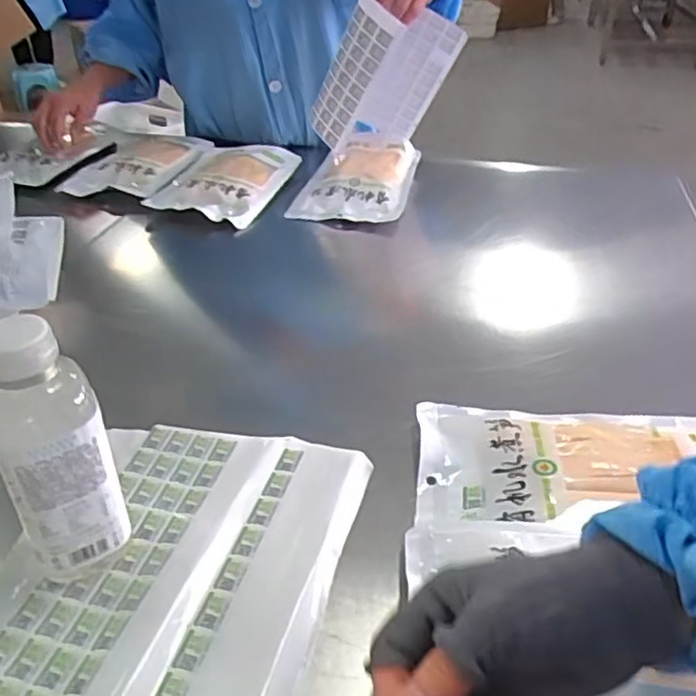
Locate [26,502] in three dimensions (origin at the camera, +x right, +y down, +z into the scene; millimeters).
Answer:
(-191, 92, 394)

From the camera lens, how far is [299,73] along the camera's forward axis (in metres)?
1.106

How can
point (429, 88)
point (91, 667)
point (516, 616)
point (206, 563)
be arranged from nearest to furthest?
1. point (516, 616)
2. point (91, 667)
3. point (206, 563)
4. point (429, 88)

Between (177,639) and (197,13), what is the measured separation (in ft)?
3.101

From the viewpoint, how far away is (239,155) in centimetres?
105.3

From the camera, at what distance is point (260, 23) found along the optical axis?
1.019 m

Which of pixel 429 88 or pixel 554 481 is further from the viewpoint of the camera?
pixel 429 88

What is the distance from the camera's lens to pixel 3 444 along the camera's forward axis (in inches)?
14.80

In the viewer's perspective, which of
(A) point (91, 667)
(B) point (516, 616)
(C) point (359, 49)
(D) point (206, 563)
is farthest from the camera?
(C) point (359, 49)

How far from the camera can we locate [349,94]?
0.940 metres

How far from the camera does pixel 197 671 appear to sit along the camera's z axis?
0.388 m

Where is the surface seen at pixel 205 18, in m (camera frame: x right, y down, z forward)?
(-0.222, -0.513, 1.030)

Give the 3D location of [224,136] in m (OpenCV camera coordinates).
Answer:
(-0.220, -0.377, 1.178)

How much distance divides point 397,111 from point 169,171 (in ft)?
1.214

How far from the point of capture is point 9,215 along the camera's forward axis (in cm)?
73.3

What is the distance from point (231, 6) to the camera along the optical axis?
39.28 inches

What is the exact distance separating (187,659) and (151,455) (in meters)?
0.190

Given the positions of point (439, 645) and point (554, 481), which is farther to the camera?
point (554, 481)

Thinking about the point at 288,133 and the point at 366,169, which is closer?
the point at 366,169

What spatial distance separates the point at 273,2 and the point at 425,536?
2.805ft

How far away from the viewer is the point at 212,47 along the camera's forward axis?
1.066 meters

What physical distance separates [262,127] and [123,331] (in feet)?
1.736

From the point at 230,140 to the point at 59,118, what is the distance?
0.280 m
